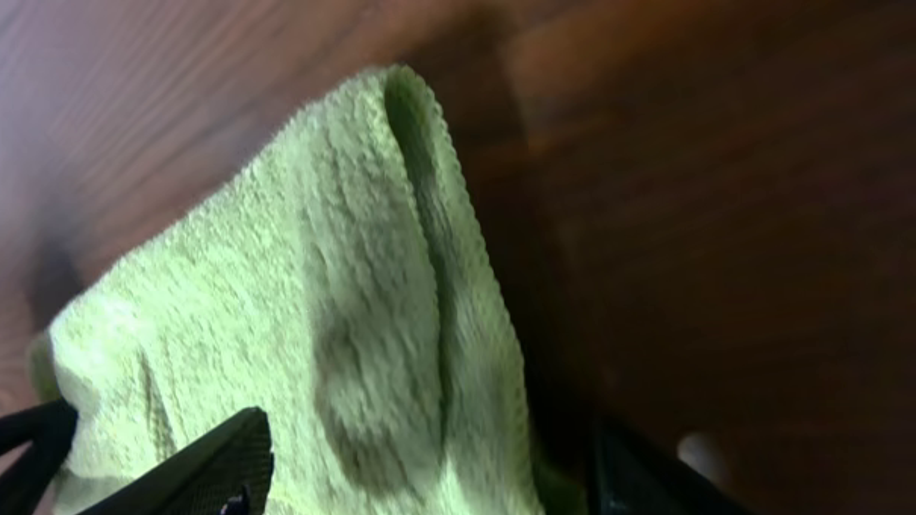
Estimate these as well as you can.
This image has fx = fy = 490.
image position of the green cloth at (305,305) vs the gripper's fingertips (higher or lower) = higher
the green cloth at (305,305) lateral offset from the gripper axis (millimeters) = left 31
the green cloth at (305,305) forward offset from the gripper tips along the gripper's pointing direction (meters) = 0.037
